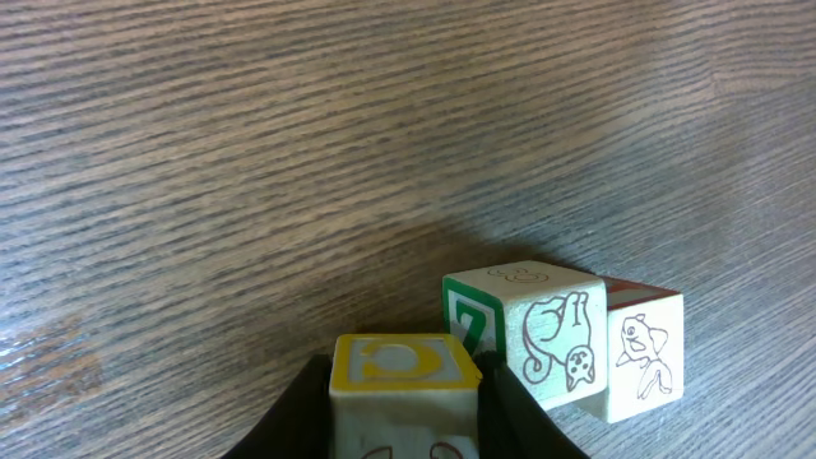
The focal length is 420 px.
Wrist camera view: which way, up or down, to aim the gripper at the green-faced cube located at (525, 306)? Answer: up
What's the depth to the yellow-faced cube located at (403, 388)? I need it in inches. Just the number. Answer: 3.0
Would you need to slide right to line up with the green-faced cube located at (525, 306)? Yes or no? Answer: yes
